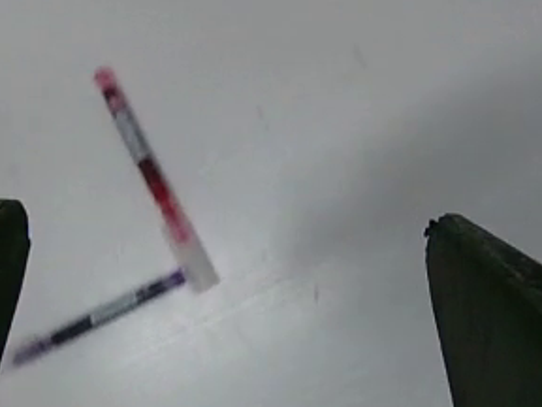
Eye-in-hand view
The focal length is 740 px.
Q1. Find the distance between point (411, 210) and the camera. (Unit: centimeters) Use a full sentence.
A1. In camera coordinates, point (411, 210) has a depth of 40.7 centimeters.

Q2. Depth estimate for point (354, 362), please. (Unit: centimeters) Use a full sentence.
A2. Point (354, 362) lies at roughly 41.1 centimeters from the camera.

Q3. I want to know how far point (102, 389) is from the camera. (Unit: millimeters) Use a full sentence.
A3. In this image, the depth of point (102, 389) is roughly 431 millimeters.

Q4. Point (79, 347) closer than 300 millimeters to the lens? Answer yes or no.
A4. No

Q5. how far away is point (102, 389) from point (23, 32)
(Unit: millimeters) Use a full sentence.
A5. The distance separating point (23, 32) and point (102, 389) is roughly 217 millimeters.

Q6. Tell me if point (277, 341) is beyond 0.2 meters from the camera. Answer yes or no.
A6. Yes

